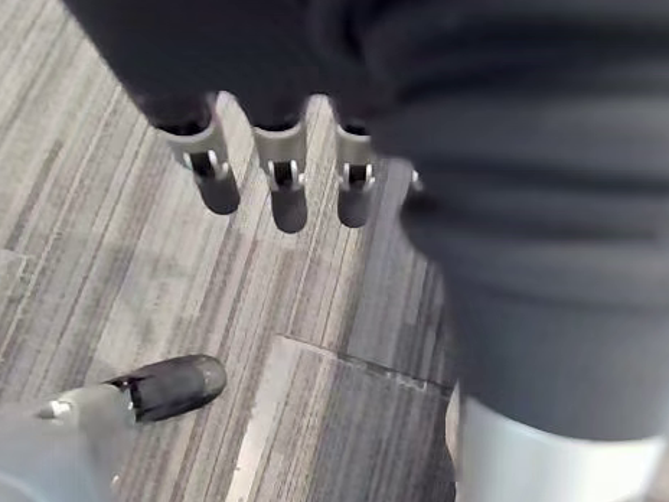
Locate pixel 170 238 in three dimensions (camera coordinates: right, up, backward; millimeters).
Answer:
(-203, 14, -543)

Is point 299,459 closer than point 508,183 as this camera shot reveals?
No

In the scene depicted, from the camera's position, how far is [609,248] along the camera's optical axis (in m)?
0.046

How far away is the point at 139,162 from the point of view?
1.817 ft

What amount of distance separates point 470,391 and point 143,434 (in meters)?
0.515

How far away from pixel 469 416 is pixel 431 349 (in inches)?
22.64

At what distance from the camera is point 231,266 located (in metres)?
0.557

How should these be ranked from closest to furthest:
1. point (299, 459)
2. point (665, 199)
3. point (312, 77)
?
1. point (665, 199)
2. point (312, 77)
3. point (299, 459)

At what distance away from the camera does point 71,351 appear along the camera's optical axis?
478mm

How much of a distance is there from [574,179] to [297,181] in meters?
0.144

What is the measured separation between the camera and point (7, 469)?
158mm

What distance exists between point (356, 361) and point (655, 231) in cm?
55.0

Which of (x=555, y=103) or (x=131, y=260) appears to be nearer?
(x=555, y=103)

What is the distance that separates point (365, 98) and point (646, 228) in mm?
40

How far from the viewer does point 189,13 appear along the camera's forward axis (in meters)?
0.069

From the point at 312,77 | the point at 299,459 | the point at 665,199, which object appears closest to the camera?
the point at 665,199

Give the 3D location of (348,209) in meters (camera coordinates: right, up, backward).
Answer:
(0.006, 0.018, -0.198)

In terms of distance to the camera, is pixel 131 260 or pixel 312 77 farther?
pixel 131 260

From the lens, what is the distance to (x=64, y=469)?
191 mm

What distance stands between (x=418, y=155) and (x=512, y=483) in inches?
1.86

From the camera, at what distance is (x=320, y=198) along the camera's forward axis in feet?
2.042

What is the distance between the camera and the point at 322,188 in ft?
2.057

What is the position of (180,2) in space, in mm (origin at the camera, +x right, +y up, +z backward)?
(-22, 36, -67)
